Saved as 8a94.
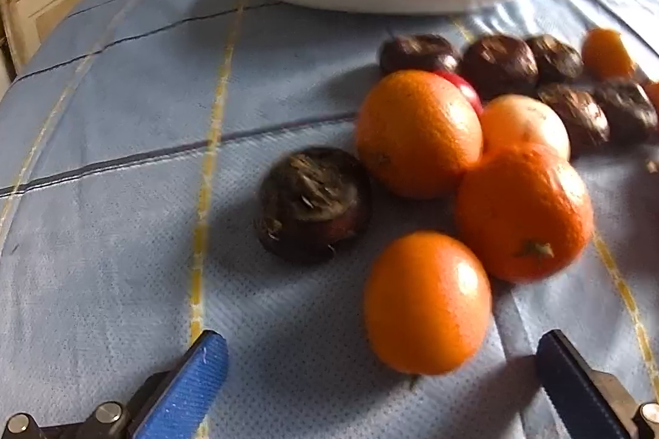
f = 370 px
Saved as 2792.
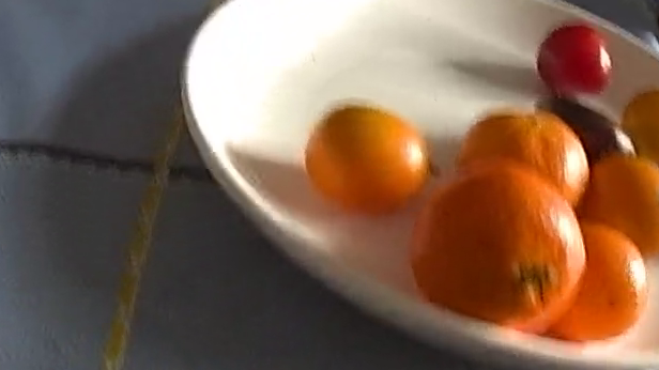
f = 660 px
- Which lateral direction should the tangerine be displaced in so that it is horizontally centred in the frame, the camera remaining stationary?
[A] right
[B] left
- B
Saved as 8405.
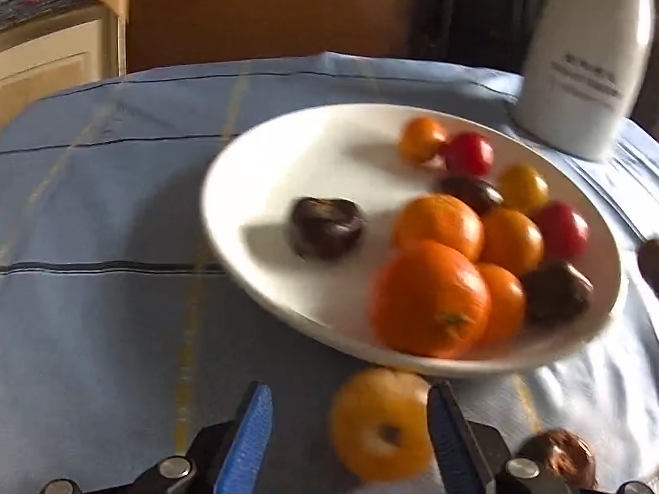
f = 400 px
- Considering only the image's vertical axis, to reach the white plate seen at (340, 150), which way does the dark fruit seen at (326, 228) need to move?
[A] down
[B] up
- B
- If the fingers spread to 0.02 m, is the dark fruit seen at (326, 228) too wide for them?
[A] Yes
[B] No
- A
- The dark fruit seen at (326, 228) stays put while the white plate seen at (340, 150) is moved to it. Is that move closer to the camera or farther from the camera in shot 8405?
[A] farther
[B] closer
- B
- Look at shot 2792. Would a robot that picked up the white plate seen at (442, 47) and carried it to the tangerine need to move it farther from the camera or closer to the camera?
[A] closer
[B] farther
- A
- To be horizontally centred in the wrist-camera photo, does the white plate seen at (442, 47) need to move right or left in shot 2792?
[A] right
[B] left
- B
